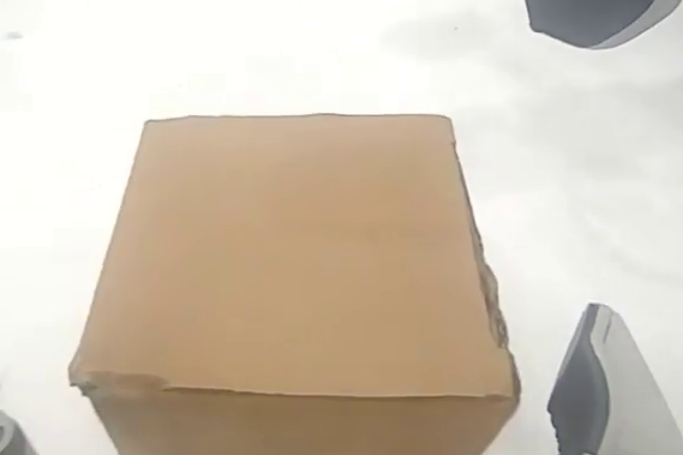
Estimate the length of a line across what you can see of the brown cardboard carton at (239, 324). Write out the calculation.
True size ≈ 7.9 cm
Edges: (85, 326), (501, 323)
Size in pixels = √((501 - 85)² + (326 - 323)²) = 416 px
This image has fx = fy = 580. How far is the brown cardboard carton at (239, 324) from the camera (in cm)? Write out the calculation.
Depth = focal length × true size / size in pixels = 580 × 7.9 / 416 = 11.0 cm
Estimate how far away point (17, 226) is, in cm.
23.3
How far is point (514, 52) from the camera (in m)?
0.330
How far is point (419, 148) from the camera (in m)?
0.138
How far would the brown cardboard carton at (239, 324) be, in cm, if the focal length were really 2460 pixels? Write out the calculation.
Depth = focal length × true size / size in pixels = 2460 × 7.9 / 416 = 46.7 cm
